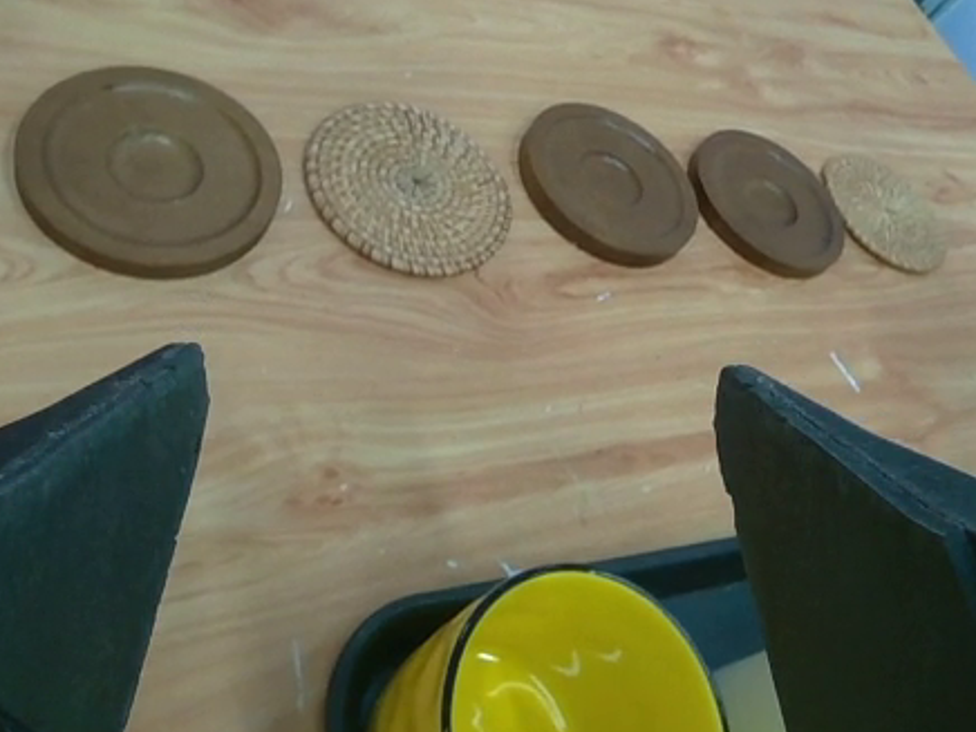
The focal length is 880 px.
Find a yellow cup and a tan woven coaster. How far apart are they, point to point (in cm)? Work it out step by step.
Yellow cup: at (565, 686), depth ~ 29.8 cm
Tan woven coaster: at (406, 186), depth ~ 43.1 cm
Gap in the image plane ~ 19.4 cm
Depth gap = 43.1 - 29.8 = 13.3 cm
Distance = sqrt(gap in the image plane**2 + depth gap**2) = sqrt(19.4**2 + 13.3**2) = 23.5 cm
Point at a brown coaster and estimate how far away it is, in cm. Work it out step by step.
Pixel: (146, 171)
Edges: (14, 172), (280, 172)
Size in the image = 280 - 14 = 266 px
Real size ~ 10.9 cm
Depth = focal length * real size / size in the image = 880 * 10.9 / 266 = 36.1 cm
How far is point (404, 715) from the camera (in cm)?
24.8
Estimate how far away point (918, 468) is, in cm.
9.6
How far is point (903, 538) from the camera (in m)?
0.085
